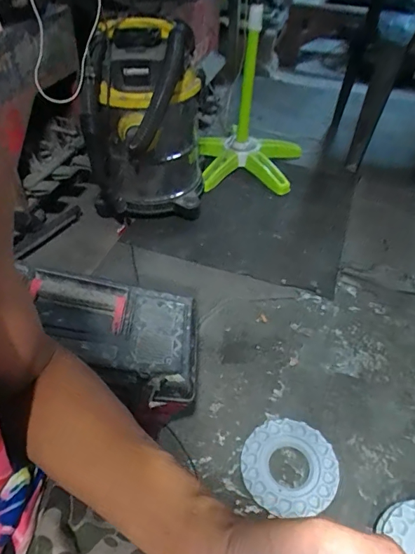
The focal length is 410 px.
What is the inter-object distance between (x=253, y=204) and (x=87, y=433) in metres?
1.138

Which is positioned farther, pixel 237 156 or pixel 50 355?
pixel 237 156

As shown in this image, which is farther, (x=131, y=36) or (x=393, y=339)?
(x=131, y=36)

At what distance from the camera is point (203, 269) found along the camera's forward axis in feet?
3.591

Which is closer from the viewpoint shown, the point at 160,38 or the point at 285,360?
the point at 285,360

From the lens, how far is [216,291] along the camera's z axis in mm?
1036

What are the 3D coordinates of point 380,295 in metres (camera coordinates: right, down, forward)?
(0.435, 0.047, 1.031)

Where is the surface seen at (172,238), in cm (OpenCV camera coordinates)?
(-10.4, -11.4, 120.0)

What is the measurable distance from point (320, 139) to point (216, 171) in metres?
0.638

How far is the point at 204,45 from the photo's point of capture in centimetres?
171.7

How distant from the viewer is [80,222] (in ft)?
4.101

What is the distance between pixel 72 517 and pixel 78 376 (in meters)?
0.110

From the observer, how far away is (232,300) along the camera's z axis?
1.015 m

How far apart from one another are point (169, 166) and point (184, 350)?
69.2 cm

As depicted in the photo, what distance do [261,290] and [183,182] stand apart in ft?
1.357

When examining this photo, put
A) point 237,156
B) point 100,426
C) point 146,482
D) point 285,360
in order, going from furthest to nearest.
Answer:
point 237,156, point 285,360, point 100,426, point 146,482

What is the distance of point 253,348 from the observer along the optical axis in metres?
0.913

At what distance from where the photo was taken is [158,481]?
28.5 centimetres

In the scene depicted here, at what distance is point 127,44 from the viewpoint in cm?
102.6

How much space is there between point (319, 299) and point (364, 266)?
174mm

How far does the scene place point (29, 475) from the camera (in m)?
0.344

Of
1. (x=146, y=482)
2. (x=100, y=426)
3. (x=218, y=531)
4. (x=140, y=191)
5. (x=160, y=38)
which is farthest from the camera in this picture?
(x=140, y=191)

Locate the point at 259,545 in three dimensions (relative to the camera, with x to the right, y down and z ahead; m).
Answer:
(0.029, 0.151, 0.230)
